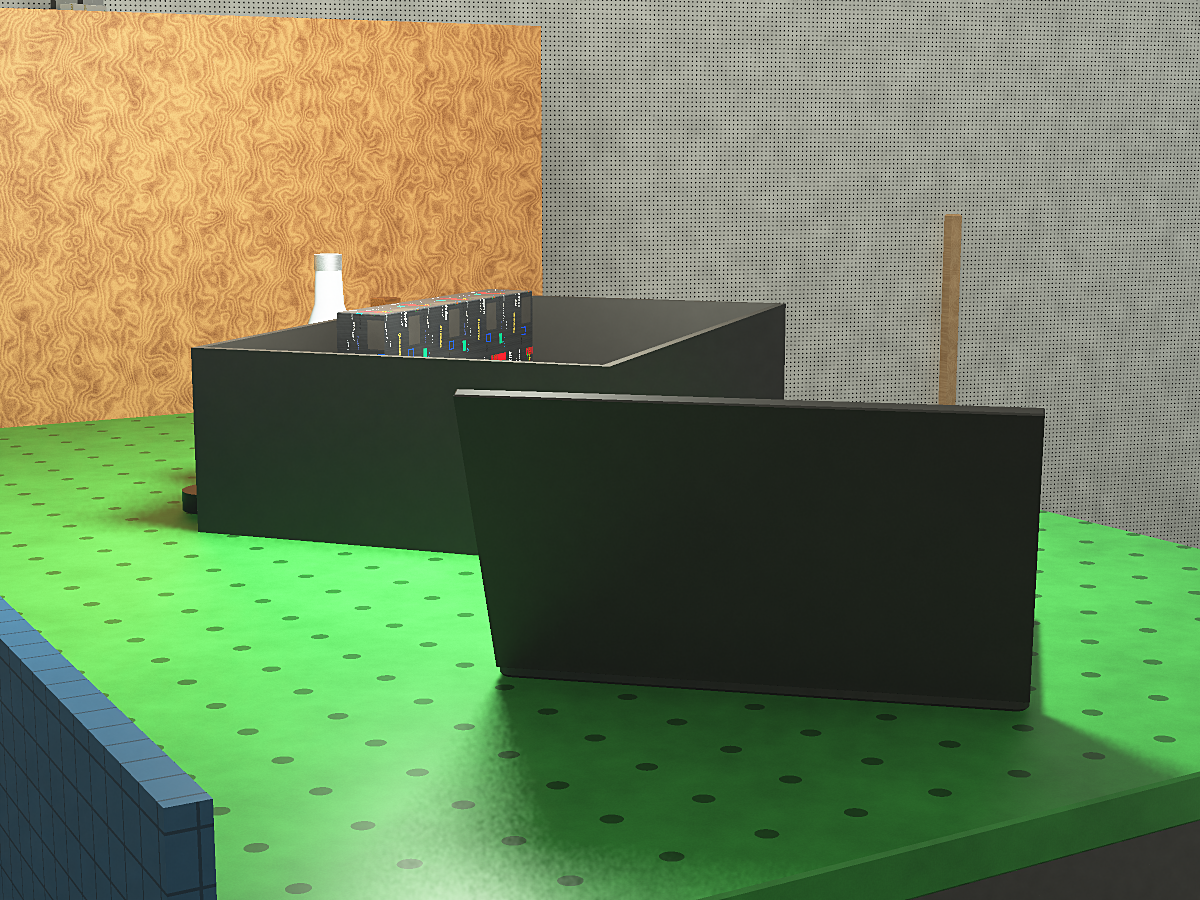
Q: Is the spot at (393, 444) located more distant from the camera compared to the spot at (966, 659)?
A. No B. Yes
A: B
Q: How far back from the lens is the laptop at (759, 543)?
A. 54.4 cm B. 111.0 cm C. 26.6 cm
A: B
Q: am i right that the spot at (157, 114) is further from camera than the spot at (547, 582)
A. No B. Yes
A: B
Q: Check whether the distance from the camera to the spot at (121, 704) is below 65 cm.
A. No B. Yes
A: A
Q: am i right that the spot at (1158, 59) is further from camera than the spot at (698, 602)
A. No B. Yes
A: B
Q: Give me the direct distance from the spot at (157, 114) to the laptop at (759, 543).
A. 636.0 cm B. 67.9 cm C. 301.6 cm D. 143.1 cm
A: D
